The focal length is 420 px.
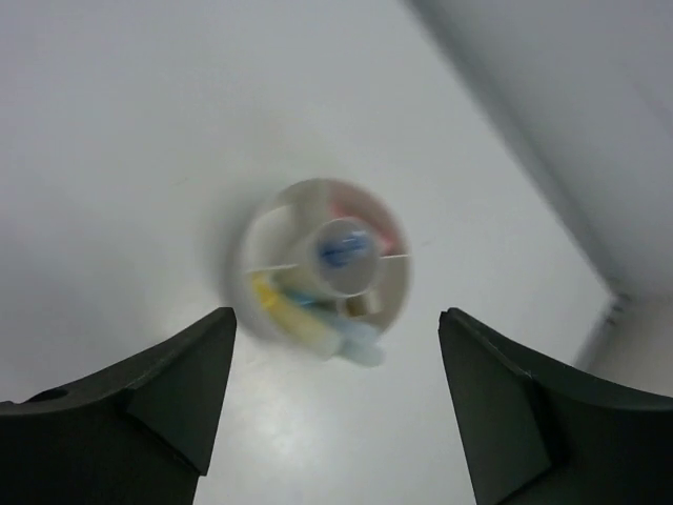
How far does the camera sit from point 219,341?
130mm

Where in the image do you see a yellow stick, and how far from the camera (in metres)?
(285, 314), 0.323 metres

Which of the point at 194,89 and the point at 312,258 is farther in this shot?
the point at 194,89

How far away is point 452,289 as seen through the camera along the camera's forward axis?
0.486m

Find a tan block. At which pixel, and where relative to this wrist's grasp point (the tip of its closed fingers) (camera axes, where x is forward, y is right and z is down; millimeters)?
[364, 305], offset (185, 19, 17)

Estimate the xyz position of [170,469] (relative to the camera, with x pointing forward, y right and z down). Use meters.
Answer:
(0.092, -0.039, 0.048)

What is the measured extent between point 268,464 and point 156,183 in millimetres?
277

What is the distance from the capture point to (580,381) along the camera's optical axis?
81mm

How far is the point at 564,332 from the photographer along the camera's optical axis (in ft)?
1.785

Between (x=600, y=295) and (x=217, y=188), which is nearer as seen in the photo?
(x=217, y=188)

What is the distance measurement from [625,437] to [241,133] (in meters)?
0.417

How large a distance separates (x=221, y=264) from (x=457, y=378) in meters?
0.302

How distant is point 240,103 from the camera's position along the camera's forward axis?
42.1cm

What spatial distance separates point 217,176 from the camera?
15.75 inches

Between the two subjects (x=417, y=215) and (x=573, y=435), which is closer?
(x=573, y=435)

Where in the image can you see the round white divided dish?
(261, 244)

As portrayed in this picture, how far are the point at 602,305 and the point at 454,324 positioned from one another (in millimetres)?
559

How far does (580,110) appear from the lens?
0.557 meters

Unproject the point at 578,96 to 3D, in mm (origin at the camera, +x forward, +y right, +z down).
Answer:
(548, 314, -216)

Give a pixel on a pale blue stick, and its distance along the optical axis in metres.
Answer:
(359, 338), 0.311 metres

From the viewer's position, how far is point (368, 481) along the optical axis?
1.343ft
